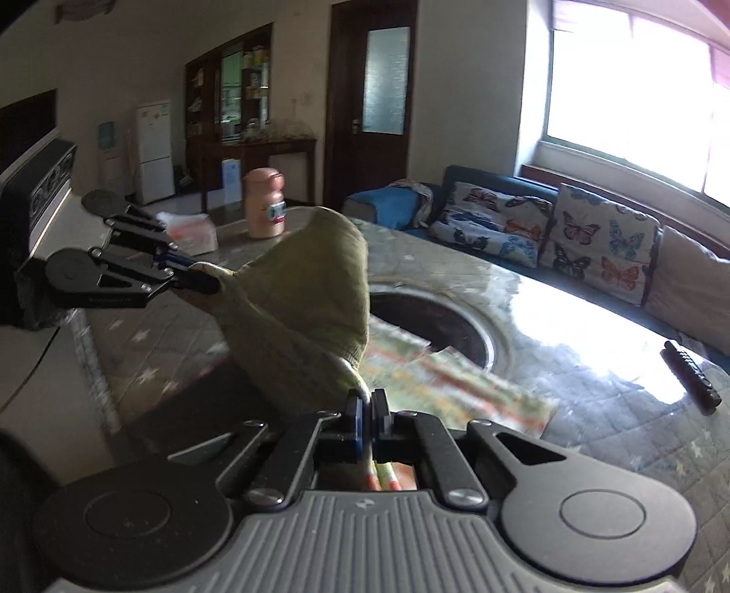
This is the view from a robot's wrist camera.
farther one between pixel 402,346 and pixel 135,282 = Pixel 402,346.
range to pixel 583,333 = 46.3 centimeters.
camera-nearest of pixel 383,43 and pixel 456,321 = Pixel 456,321.
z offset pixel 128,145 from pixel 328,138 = 86.9 centimeters.
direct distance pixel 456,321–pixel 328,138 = 263.7 centimeters.
